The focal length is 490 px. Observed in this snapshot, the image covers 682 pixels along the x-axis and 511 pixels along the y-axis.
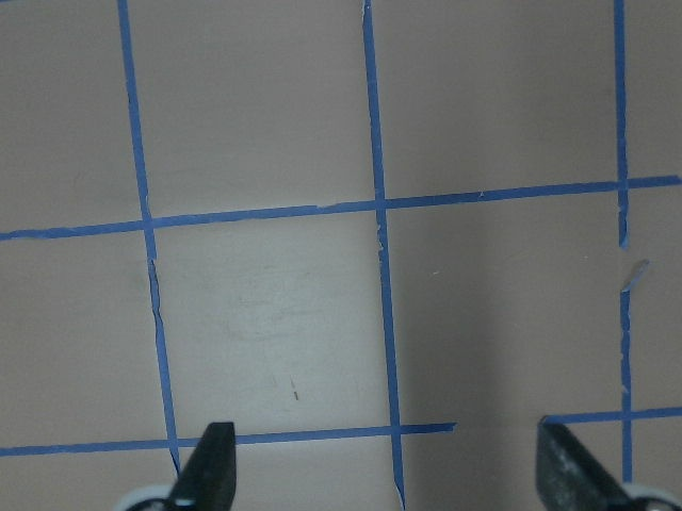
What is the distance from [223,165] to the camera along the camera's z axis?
0.49m

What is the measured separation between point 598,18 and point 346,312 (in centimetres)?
37.6

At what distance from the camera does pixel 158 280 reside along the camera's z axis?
511mm

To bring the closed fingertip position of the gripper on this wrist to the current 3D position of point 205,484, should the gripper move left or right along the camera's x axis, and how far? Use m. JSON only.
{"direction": "left", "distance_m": 0.045}

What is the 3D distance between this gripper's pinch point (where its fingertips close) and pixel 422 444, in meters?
0.40

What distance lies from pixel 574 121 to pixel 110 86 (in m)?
0.46

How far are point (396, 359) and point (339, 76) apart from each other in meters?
0.29

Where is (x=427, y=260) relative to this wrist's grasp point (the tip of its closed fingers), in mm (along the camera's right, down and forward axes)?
(73, -55, 341)

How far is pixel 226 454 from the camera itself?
0.446ft

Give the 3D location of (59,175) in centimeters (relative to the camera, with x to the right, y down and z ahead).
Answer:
(-28.9, -8.4, 50.1)

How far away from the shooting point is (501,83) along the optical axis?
48.1cm

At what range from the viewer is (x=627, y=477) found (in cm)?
52.0

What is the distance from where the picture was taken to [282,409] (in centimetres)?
52.2

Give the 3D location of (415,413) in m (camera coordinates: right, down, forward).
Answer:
(0.075, 0.164, 0.519)

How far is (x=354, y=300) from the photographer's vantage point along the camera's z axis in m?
0.51

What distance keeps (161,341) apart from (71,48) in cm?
30.7

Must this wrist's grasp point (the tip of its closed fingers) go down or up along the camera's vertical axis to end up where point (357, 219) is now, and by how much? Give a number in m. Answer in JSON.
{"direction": "up", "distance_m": 0.096}

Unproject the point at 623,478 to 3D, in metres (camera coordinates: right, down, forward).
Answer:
(0.296, 0.234, 0.520)

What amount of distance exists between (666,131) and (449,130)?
21.2cm

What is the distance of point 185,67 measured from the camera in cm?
48.5

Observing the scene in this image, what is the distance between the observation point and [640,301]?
501 mm

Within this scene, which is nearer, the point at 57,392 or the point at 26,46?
the point at 26,46

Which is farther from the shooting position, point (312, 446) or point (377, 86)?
point (312, 446)

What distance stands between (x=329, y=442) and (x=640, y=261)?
1.212 ft
